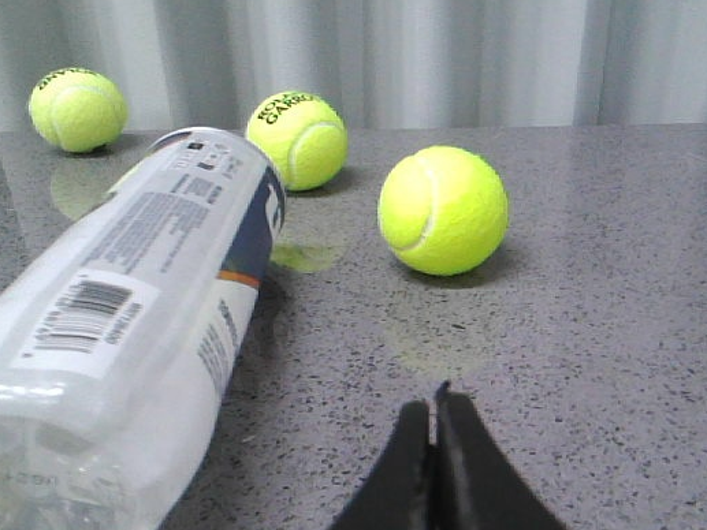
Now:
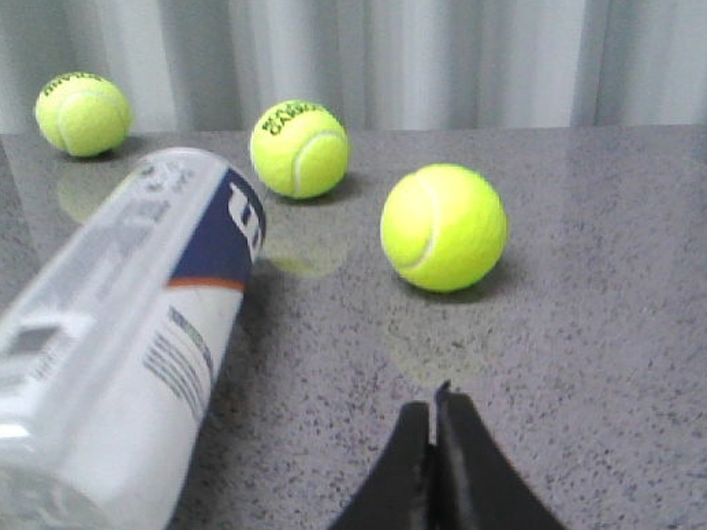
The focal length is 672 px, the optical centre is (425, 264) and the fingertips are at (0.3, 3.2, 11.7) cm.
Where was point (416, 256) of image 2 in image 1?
[415, 236]
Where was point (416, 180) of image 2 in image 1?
[415, 160]
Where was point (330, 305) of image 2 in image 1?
[325, 289]
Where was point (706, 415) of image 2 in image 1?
out of view
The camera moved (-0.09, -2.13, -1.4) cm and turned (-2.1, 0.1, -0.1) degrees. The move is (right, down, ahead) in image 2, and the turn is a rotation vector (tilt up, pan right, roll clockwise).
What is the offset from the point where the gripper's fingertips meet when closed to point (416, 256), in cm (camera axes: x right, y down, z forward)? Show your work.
Match in image 1: (415, 236)
Lens distortion: small
Corrected for the turn = (415, 236) rotated by (2.1, -0.1, 0.1) degrees = (414, 211)
Disparity in y = 211 − 256 = -45 px
Pixels from centre = 211 − 264 = -53 px
Depth = (focal length × move down − pixels from centre × move ahead) ÷ disparity = (672 × (-2.13) − (-53) × (-1.4)) ÷ (-45) = (-1431.36 − 74.2) ÷ (-45) = -1505.56 ÷ (-45) = 33.5 cm
Right of the camera = (x − centre x) × depth ÷ focal length = (416 − 425) × 33.5 ÷ 672 = -0.4 cm
Down from the camera = (y − centre y) × depth ÷ focal length = (256 − 264) × 33.5 ÷ 672 = -0.4 cm
From the fingertips = (right, down, depth) − fingertips = (-0.4, -0.4, 33.5) − (0.3, 3.2, 11.7) = (-0.7, -3.6, 21.8) cm
If I closed now, would that point be between the fingertips? no
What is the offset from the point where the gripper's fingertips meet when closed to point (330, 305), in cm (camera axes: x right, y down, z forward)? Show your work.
Match in image 1: (325, 289)
Lens distortion: small
Corrected for the turn = (325, 289) rotated by (2.1, -0.1, 0.1) degrees = (324, 264)
Disparity in y = 264 − 305 = -41 px
Pixels from centre = 264 − 264 = 0 px
Depth = (focal length × move down − pixels from centre × move ahead) ÷ disparity = (672 × (-2.13) − 0 × (-1.4)) ÷ (-41) = (-1431.36 − 0) ÷ (-41) = -1431.36 ÷ (-41) = 34.9 cm
Right of the camera = (x − centre x) × depth ÷ focal length = (330 − 425) × 34.9 ÷ 672 = -4.9 cm
Down from the camera = (y − centre y) × depth ÷ focal length = (305 − 264) × 34.9 ÷ 672 = 2.1 cm
From the fingertips = (right, down, depth) − fingertips = (-4.9, 2.1, 34.9) − (0.3, 3.2, 11.7) = (-5.2, -1.1, 23.2) cm
If I closed now, would that point be between the fingertips? no
